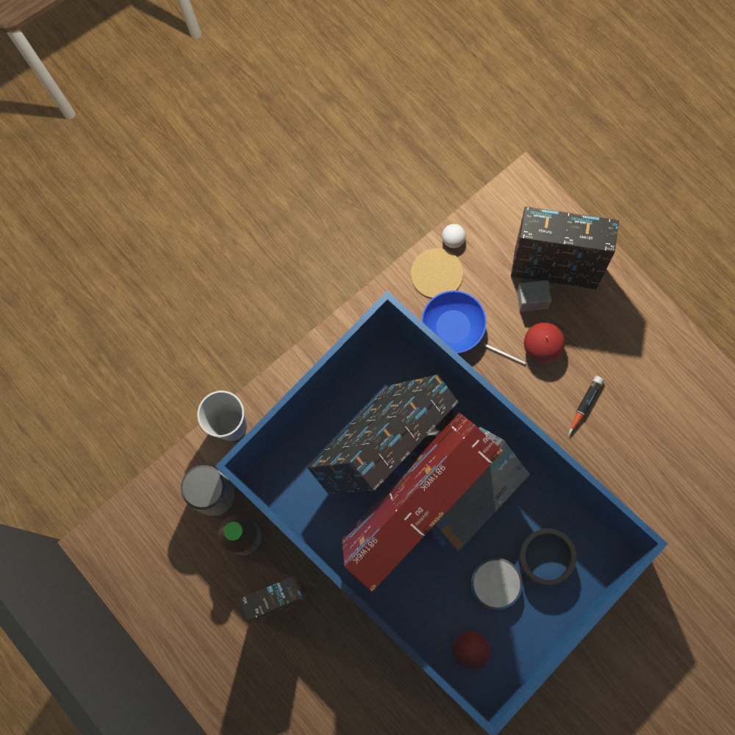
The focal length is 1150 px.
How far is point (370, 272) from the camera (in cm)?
277.9
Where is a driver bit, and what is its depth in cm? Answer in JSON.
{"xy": [504, 353], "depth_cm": 203.4}
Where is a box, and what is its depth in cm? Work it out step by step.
Pixel: (417, 500)
Edges: (350, 572), (481, 431)
Apparent size = sqrt((481 - 350)^2 + (572 - 431)^2) = 192 px
Physical size: about 27.7 cm
Distance = focal length * physical size / apparent size = 1150 * 27.7 / 192 = 165.9 cm
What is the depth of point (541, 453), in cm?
193.0
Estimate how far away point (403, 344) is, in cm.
205.0
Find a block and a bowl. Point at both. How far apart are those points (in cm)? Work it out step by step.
Block: pixel (533, 295), depth: about 200.7 cm
Bowl: pixel (456, 319), depth: about 205.4 cm
Gap in the image plane: about 13.7 cm
Depth gap = 205.4 - 200.7 = 4.7 cm
Distance = sqrt(gap in the image plane^2 + depth gap^2) = sqrt(13.7^2 + 4.7^2) = 14.5 cm
